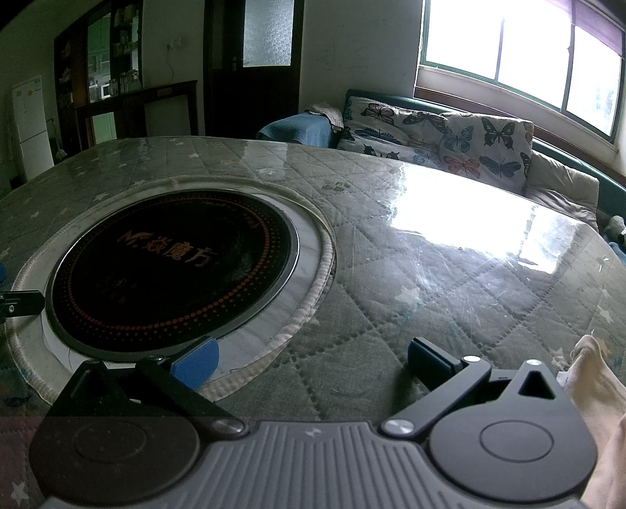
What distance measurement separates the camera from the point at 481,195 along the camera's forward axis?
37.2cm

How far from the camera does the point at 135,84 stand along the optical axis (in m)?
1.887

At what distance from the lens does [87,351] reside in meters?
0.140

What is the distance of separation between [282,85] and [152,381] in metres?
2.426

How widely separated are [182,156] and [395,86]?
5.557 ft

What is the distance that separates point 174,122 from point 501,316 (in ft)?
9.214

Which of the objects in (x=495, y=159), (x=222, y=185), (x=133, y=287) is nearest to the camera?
(x=133, y=287)

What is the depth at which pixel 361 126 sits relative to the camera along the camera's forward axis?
59.90 inches

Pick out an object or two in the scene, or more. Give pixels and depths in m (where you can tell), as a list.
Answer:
- quilted cover [449,282]: 0.211 m
- cloth [591,375]

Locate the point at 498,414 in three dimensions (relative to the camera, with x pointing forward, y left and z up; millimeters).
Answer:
(54, -45, -35)

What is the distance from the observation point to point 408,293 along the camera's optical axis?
0.199 metres

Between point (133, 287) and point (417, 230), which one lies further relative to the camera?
point (417, 230)

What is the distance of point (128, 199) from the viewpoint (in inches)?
12.03

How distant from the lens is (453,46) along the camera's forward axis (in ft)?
5.560

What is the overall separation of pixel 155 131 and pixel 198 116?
554mm

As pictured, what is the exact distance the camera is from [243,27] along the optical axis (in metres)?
1.774

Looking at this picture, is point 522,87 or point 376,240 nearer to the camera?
point 376,240

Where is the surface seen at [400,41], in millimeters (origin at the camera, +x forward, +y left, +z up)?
(1366, -549, 1460)
